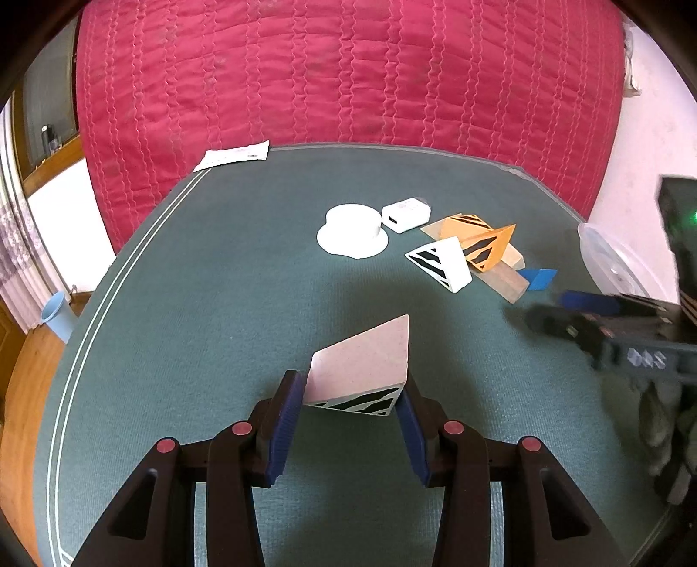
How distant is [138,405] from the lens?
0.410 feet

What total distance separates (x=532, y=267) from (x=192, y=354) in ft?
1.050

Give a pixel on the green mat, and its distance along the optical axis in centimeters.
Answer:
(217, 305), 18.6 centimeters

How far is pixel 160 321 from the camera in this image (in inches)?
6.77

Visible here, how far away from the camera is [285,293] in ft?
0.644

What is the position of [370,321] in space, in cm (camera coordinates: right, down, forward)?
(1.4, 1.0, 18.2)

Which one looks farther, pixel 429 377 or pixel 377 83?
pixel 377 83

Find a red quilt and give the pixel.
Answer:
(348, 65)

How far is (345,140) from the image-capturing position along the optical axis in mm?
521

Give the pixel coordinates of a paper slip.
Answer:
(235,155)

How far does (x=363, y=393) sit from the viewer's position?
95 mm

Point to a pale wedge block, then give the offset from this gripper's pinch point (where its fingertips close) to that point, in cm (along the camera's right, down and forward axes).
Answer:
[366, 366], offset (0.6, -1.2, -2.9)

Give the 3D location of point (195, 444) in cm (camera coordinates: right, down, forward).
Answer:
(-5.1, 4.5, 6.9)

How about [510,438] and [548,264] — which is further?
[548,264]

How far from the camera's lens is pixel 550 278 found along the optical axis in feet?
0.668

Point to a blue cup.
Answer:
[57, 314]

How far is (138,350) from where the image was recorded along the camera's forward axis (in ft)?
0.501

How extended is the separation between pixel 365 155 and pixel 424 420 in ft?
1.576

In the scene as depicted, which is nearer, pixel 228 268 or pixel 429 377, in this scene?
pixel 429 377

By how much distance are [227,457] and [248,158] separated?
0.497m

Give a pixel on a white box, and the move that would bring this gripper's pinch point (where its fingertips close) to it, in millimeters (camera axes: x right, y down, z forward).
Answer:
(404, 214), offset (52, -124, 115)

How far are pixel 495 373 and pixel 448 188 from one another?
30.6 centimetres

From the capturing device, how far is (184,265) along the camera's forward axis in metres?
0.217
